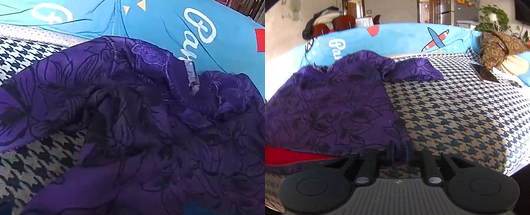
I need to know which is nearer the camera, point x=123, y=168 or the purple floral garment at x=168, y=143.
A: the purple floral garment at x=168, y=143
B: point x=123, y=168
B: point x=123, y=168
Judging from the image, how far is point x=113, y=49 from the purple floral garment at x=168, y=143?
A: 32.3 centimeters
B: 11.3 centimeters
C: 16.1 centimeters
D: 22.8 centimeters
C: 16.1 centimeters
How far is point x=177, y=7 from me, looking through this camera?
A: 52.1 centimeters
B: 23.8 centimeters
A: 52.1 centimeters
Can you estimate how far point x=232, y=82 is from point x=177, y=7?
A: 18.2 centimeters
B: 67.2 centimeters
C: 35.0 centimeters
A: 18.2 centimeters
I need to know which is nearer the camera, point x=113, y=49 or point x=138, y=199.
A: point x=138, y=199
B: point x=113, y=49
A: point x=138, y=199
